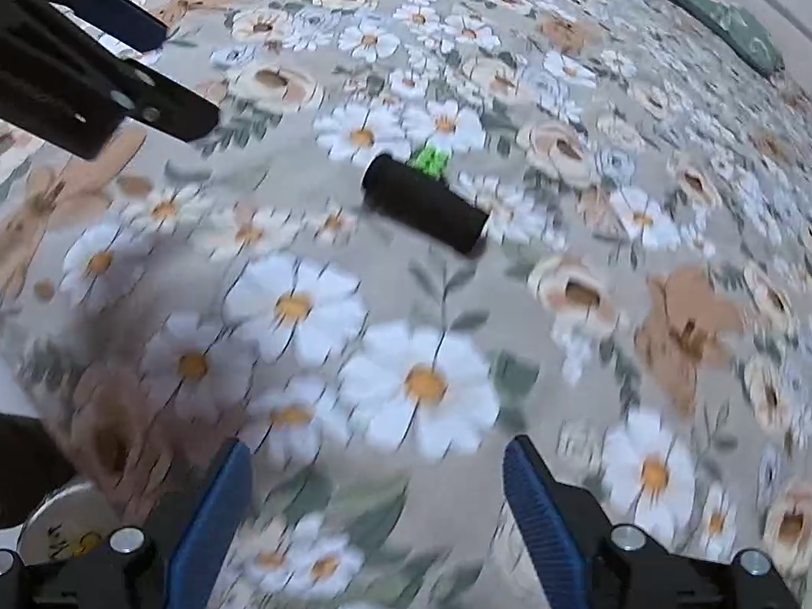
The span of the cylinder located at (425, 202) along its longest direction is nine centimetres.
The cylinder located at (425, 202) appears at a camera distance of twenty-nine centimetres.
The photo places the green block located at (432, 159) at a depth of thirty-three centimetres.
